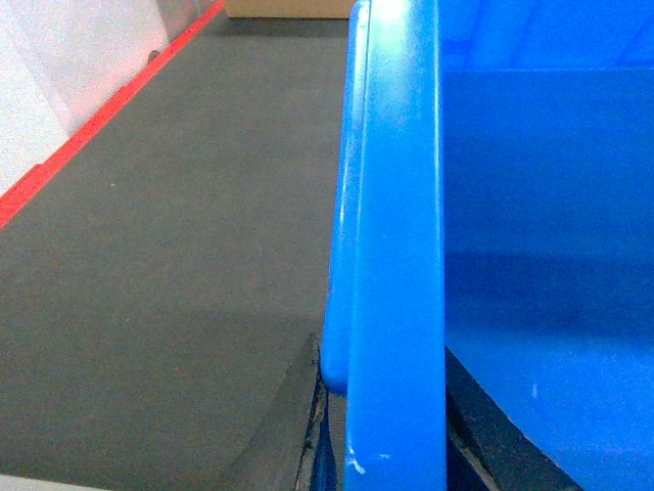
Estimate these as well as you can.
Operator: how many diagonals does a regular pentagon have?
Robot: A regular pentagon has five diagonals.
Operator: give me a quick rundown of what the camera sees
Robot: A shiny bright blue plastic object, which looks like a bin, fills the right side, with its edge running down the middle. To the left is a plain dark grey surface bordered by a red strip, with something white beyond it. Black gripper fingers reach in from the bottom.
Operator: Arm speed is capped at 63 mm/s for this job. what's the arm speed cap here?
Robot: 63 mm/s
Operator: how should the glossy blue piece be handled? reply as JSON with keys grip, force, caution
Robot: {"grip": "pinch across the thin edge", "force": "moderate", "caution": "smooth surface may slip, so check the hold before lifting"}
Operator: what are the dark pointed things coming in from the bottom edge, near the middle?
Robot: gripper fingers
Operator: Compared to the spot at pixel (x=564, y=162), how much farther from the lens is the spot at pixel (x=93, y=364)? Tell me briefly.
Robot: Around 13.2 cm, I think.
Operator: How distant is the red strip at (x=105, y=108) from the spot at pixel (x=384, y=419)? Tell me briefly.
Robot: Straight line: 88.5 cm.
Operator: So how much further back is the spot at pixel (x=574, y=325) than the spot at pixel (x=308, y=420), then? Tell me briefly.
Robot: 15.3 cm behind.
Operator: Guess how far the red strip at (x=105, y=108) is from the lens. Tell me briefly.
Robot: About 76.9 cm from the camera.
